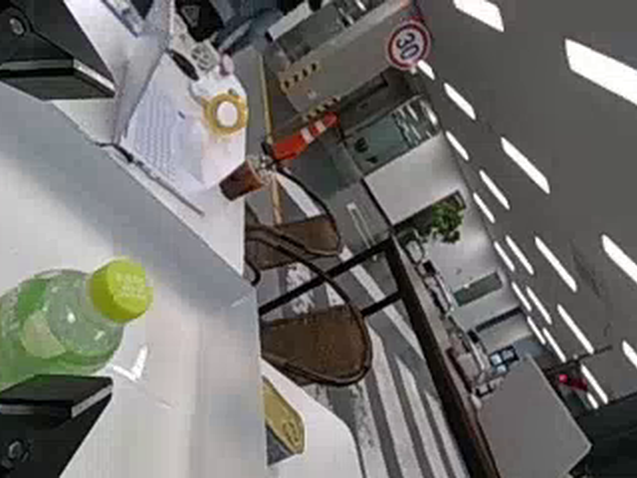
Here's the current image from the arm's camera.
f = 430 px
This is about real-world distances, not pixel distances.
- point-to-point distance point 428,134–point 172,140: 9.31 metres.
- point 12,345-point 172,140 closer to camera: Point 12,345.
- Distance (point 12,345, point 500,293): 10.46 metres.
